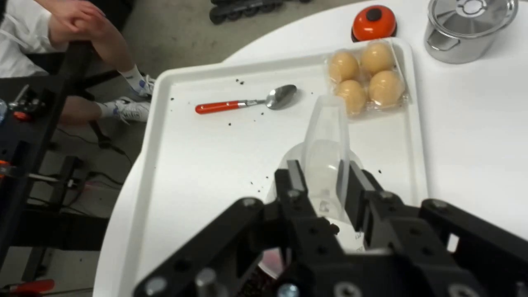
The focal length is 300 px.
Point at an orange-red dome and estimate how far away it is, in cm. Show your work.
Position in the image: (380, 31)
Endpoints: (352, 25), (395, 19)
Span in the image = √((395 - 352)² + (25 - 19)²) = 43 px
Physical span ≈ 6.5 cm
Distance from the camera = focal length × physical span / span in the image = 300 × 6.5 / 43 = 45.3 cm
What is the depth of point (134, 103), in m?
1.561
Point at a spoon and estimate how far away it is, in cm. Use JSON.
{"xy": [231, 105], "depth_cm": 52.6}
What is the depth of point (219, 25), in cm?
171.5
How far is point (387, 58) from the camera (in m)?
0.422
